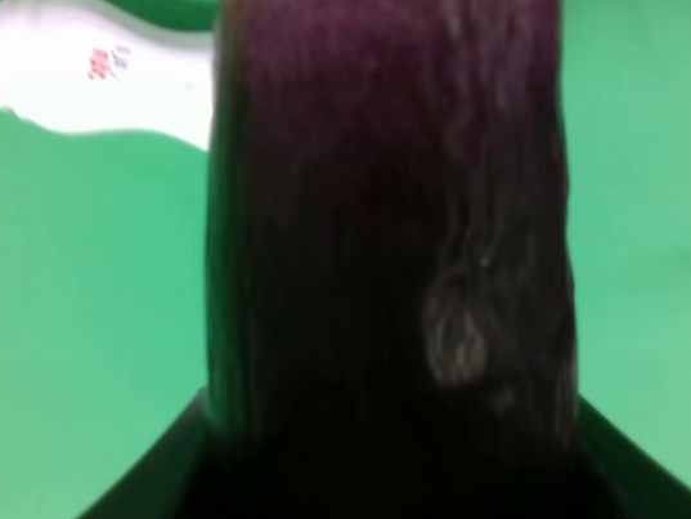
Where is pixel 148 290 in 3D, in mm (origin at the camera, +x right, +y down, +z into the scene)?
(-72, 11, 288)

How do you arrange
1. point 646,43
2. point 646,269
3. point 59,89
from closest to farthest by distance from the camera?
1. point 59,89
2. point 646,43
3. point 646,269

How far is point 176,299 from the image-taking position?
0.290 m

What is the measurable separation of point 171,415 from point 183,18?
149 millimetres

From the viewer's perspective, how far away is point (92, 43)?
0.224 m

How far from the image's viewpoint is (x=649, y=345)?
0.308 meters

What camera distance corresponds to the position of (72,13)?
22.5 centimetres

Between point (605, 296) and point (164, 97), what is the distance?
17.8 centimetres

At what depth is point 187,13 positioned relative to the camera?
10.05 inches

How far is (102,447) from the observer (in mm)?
310

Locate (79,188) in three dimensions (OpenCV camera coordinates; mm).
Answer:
(-93, -25, 275)

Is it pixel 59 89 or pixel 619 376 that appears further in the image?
pixel 619 376

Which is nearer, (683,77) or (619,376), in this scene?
(683,77)

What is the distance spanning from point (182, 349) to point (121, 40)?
0.396ft

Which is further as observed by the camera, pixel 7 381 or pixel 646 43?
pixel 7 381

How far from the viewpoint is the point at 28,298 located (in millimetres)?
287

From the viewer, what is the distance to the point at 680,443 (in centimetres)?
32.3

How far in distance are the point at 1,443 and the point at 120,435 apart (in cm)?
4.5

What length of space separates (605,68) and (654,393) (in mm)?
130

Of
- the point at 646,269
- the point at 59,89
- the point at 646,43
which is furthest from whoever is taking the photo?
the point at 646,269

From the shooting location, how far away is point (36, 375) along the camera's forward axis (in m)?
0.297

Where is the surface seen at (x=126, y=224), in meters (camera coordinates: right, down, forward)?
(-0.078, -0.012, 0.280)

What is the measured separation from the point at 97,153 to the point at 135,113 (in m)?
0.042
